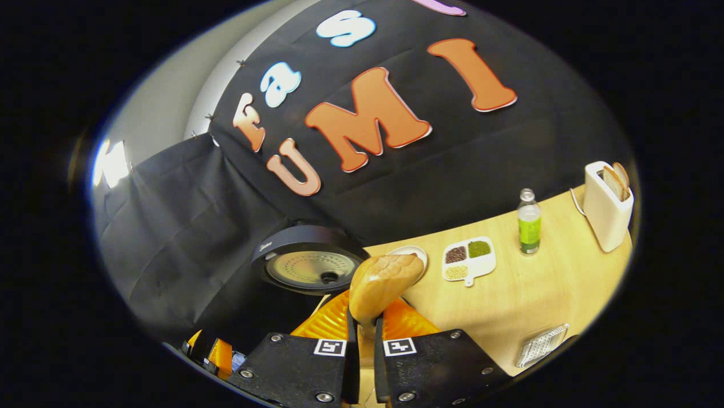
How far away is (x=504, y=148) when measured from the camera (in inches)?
16.10

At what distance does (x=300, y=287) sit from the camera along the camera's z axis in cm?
37.7

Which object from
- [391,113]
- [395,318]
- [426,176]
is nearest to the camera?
[395,318]

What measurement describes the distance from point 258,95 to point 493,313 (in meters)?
1.192

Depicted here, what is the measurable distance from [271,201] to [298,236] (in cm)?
83.2

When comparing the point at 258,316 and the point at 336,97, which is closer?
the point at 336,97

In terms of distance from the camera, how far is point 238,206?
0.828 meters

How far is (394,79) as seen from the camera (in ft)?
1.382

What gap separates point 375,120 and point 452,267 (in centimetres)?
56.6

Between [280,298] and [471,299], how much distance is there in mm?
965

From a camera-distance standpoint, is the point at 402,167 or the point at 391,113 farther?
the point at 402,167

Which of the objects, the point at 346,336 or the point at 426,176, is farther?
the point at 426,176

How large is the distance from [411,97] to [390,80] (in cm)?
9.0

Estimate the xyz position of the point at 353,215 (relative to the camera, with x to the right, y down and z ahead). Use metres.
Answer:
(-0.039, 0.058, 0.835)

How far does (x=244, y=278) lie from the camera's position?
0.761 metres

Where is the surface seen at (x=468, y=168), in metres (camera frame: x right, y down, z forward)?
(0.342, -0.133, 0.505)

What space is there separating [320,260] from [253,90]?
35.05 inches

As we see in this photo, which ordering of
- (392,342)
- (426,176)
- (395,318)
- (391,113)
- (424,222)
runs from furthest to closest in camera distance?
1. (424,222)
2. (426,176)
3. (391,113)
4. (395,318)
5. (392,342)

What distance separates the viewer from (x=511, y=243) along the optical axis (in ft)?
1.274

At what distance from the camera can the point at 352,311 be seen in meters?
0.094

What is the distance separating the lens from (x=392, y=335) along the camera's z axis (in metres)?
0.074

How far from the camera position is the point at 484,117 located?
15.26 inches

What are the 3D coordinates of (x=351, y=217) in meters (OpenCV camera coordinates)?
(-0.048, 0.072, 0.850)
